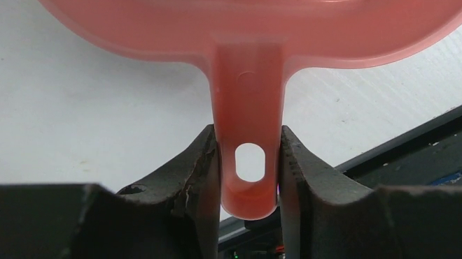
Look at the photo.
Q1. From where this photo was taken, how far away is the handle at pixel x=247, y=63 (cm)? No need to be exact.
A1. 11

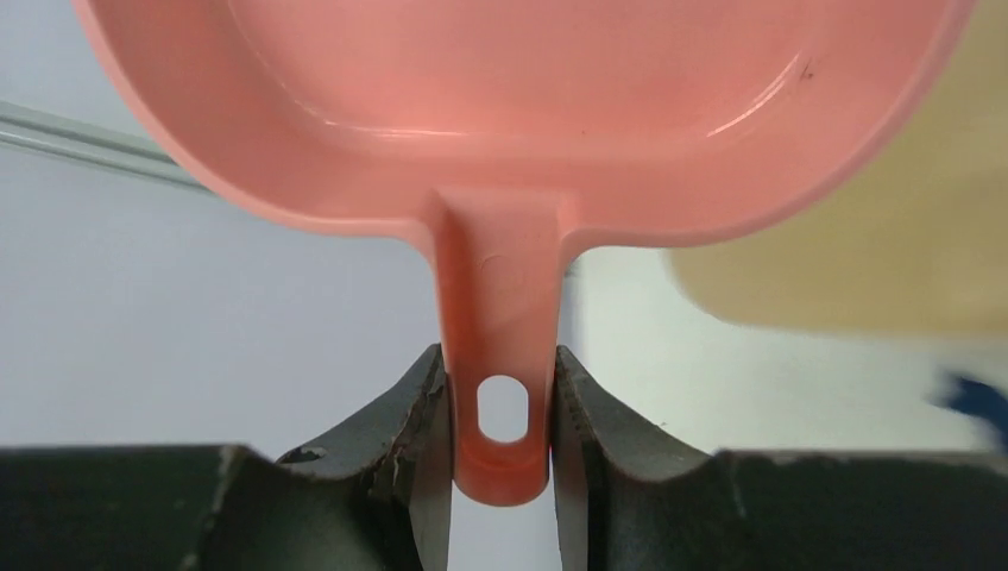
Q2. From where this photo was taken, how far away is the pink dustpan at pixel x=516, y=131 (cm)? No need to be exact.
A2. 12

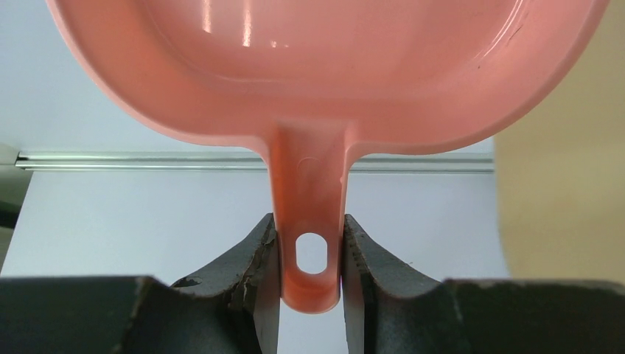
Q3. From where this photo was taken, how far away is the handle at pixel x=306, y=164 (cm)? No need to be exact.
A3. 11

